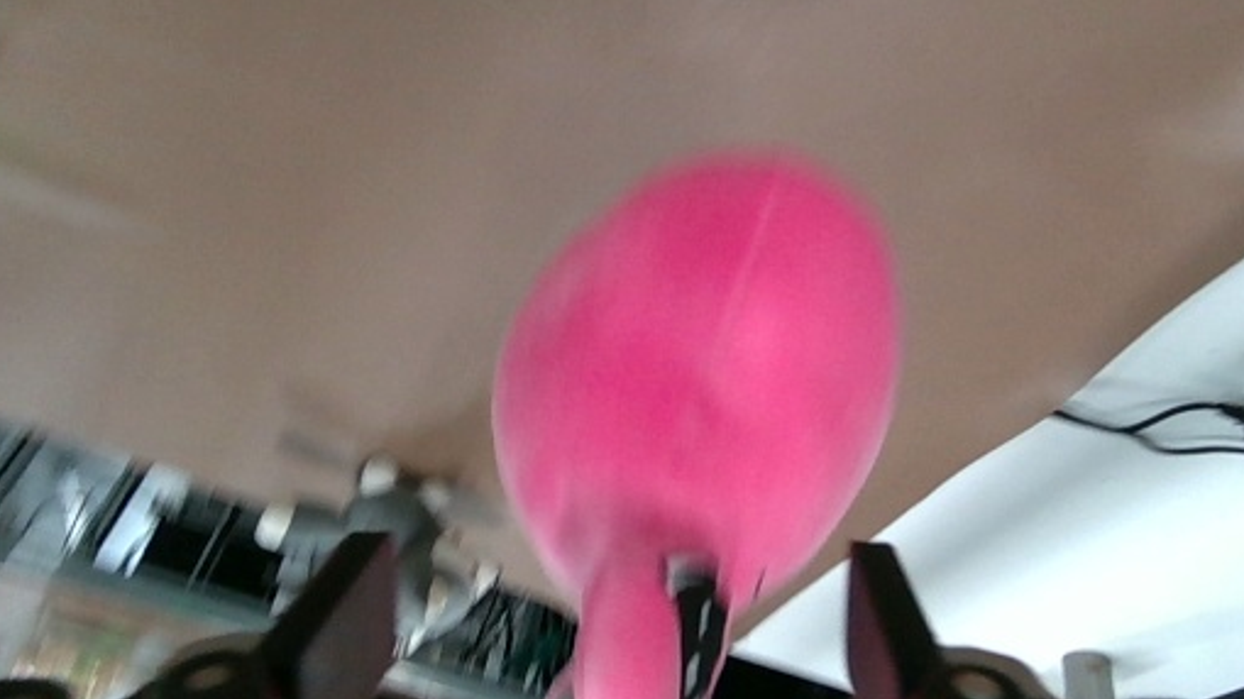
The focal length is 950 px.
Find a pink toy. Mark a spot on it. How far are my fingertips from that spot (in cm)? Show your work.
Where the fingertips would meet: at (619, 612), depth ≈ 16.4 cm
Pink toy: at (702, 355), depth ≈ 28.8 cm
Ahead = object depth - fingertip depth = 28.8 - 16.4 = 12.4 cm
Right of the fingertips ≈ 1.8 cm
Down from the fingertips ≈ -3.2 cm
Straight-line distance = √(ahead² + right² + down²) = √(12.4² + 1.8² + (-3.2)²) = 12.9 cm
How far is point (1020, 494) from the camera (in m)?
0.984
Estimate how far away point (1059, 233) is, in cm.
70.7
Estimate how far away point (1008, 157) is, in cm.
66.2
